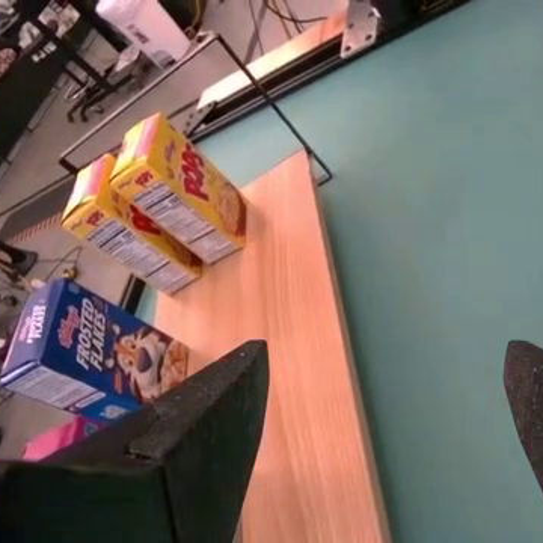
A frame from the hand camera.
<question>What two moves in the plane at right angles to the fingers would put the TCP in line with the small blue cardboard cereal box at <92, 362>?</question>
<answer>180 millimeters left, 111 millimeters down</answer>
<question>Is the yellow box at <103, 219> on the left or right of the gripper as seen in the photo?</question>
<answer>left</answer>
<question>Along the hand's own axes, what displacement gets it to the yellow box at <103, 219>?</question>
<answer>211 millimeters left, 37 millimeters down, 297 millimeters forward</answer>
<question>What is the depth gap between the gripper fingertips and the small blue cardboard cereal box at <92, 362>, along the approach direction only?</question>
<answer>approx. 191 millimeters</answer>
